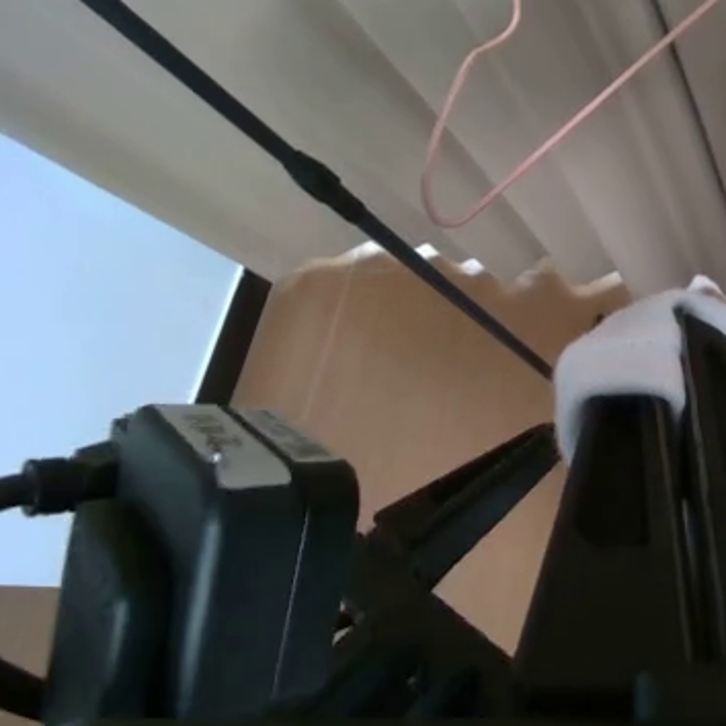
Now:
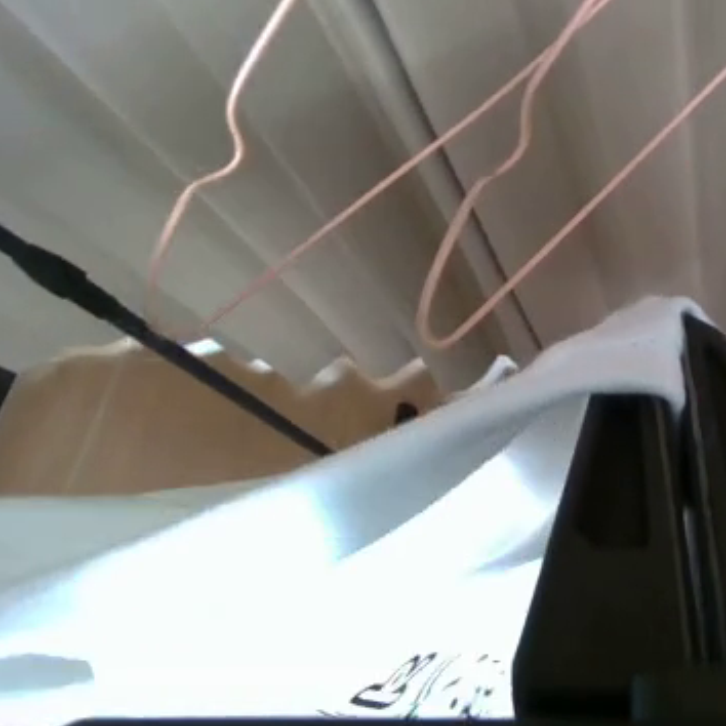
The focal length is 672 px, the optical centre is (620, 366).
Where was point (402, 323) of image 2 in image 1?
[607, 233]
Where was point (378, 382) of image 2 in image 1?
[576, 289]
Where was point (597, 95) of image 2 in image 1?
out of view
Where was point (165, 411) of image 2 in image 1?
[388, 318]
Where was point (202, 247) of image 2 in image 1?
[423, 159]
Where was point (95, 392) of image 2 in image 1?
[332, 300]
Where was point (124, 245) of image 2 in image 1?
[357, 160]
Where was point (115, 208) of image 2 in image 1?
[351, 123]
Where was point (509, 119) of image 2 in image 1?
out of view
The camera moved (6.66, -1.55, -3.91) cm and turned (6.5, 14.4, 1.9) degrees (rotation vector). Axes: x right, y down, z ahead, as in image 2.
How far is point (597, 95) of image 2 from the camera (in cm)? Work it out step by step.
Same point in image 1: out of view, so can't triangulate
Estimated depth ≈ 73.8 cm
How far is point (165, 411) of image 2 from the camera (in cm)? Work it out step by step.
Same point in image 1: (388, 318)
Lens distortion: too large to triangulate
Estimated depth ≈ 157.1 cm
